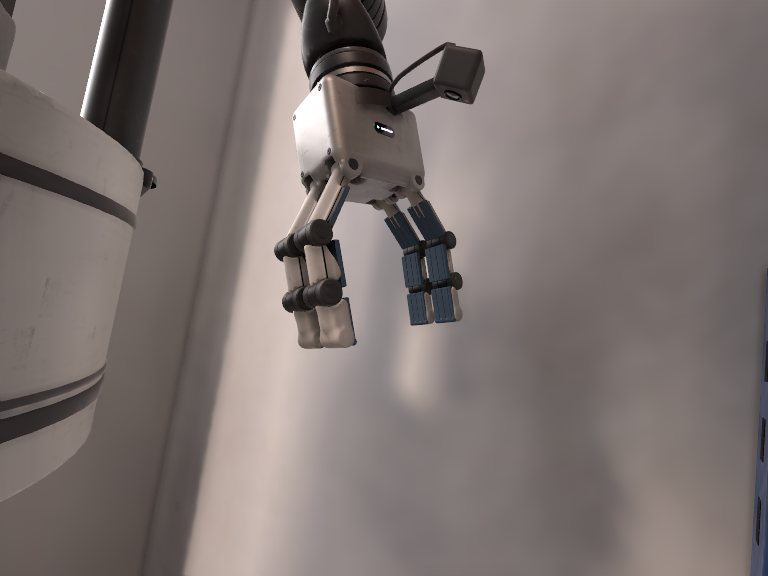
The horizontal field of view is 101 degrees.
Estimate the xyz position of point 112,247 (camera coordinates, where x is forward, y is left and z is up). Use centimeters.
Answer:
(26.8, 22.7, 3.4)

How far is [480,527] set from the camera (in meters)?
0.264

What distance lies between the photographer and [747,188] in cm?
18.9

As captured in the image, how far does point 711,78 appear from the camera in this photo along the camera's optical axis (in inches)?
8.17

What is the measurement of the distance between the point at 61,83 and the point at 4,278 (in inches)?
33.14

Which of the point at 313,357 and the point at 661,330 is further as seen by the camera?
the point at 313,357

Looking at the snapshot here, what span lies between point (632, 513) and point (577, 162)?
24.9cm

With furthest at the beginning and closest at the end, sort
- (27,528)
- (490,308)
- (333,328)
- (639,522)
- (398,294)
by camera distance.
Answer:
(27,528)
(398,294)
(490,308)
(639,522)
(333,328)

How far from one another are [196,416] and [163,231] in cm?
48.7

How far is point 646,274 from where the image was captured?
0.705 feet

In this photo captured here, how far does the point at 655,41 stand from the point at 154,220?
100.3 centimetres

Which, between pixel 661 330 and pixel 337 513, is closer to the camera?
pixel 661 330

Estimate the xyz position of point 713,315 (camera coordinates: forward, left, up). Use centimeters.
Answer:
(19.0, -19.6, -1.6)

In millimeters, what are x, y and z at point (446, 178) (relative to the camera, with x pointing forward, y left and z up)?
(347, -68, 119)

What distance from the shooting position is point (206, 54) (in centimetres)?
90.3

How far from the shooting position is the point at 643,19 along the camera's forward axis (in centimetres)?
24.0

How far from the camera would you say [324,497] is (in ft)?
1.321

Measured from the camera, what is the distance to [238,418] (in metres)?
0.605

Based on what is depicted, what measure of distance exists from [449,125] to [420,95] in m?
0.166

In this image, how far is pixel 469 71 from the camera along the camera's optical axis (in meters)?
0.184

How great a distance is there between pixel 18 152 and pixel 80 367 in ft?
0.518

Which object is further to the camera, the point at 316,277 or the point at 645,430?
the point at 645,430

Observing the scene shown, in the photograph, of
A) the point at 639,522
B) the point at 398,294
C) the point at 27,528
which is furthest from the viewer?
the point at 27,528
